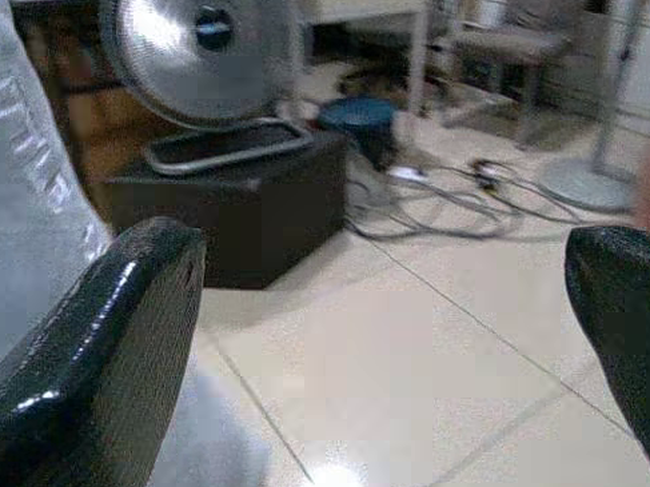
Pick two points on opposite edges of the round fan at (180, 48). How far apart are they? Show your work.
Actual size ≈ 40.7 cm
Edge pixels: (112, 64), (299, 22)
Size in pixels = sqrt((299 - 112)^2 + (64 - 22)^2) = 192 px
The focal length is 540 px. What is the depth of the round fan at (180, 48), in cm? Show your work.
Depth = focal length * actual size / size in pixels = 540 * 40.7 / 192 = 114.5 cm
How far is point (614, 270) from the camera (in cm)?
8.6
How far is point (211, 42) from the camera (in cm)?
111.0
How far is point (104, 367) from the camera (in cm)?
6.2
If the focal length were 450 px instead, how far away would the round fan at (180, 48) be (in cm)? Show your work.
Depth = focal length * actual size / size in pixels = 450 * 40.7 / 192 = 95.4 cm
